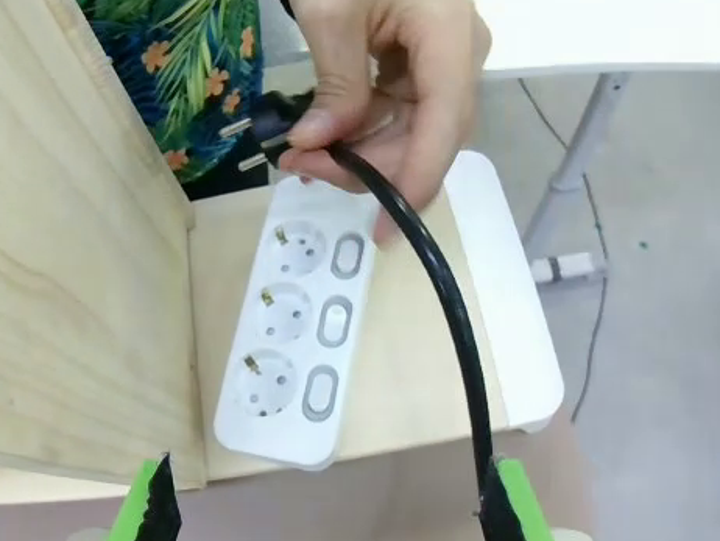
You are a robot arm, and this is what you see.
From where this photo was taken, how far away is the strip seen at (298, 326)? Roughly 32.2 cm
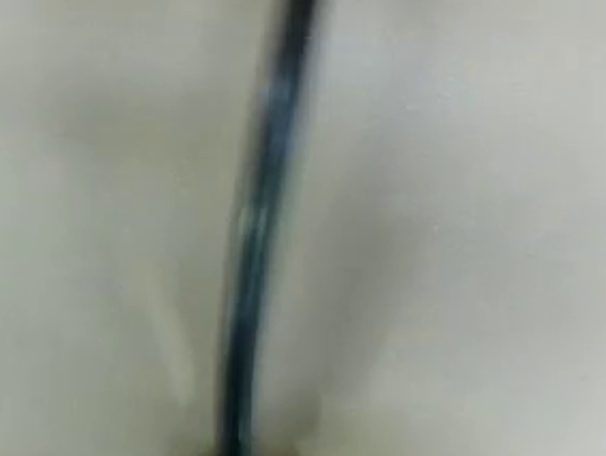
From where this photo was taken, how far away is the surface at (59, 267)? Roughly 13.8 cm
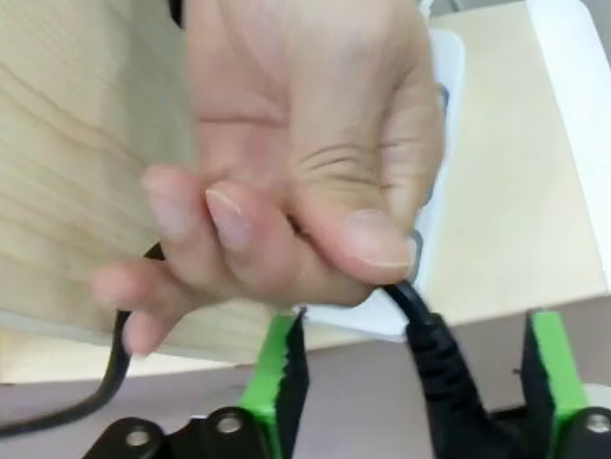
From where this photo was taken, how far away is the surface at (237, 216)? Roughly 12.5 cm
